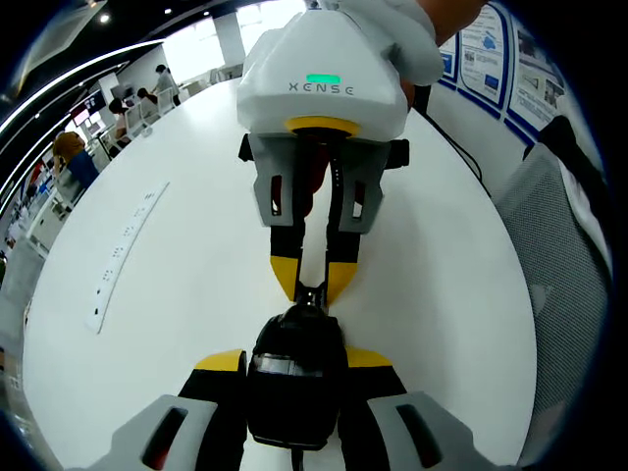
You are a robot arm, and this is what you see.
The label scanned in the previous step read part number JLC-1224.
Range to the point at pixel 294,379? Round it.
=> About 0.07 m.
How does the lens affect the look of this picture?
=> The wide-angle lens bends straight lines into curves and leaves the corners dark.
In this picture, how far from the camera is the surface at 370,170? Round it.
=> About 0.12 m.
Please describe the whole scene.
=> A white gripper with yellow-tipped fingers reaches over a white table towards a black object, which sits between the yellow and black fingers of another gripper at the bottom of the view. A white strip with sockets lies on the left of the table, and a grey mesh surface is on the right. Behind the table is a bright indoor room with several people sitting, and posters on the wall to the right.
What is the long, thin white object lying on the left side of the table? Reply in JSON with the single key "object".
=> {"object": "power strip"}
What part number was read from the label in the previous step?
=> JLC-1224
